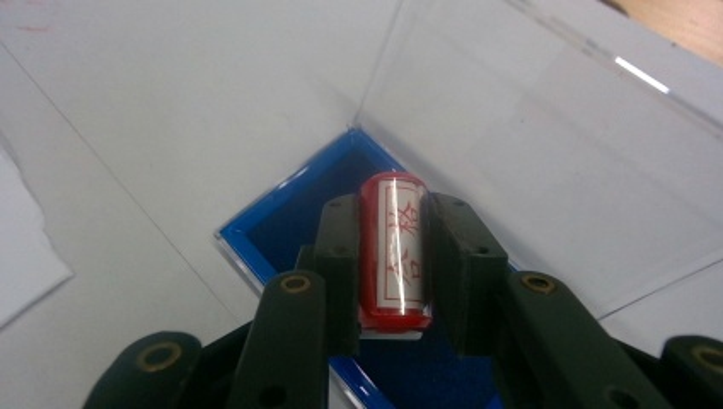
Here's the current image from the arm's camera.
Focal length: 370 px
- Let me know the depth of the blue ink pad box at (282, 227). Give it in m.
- It's about 0.164 m away.
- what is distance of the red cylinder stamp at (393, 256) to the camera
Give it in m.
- Around 0.090 m.
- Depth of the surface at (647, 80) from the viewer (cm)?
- Looks like 22.2 cm.
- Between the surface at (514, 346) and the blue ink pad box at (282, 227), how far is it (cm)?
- Just about 11.6 cm.
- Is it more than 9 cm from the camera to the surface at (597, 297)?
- Yes.
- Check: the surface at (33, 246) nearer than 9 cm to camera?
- No.
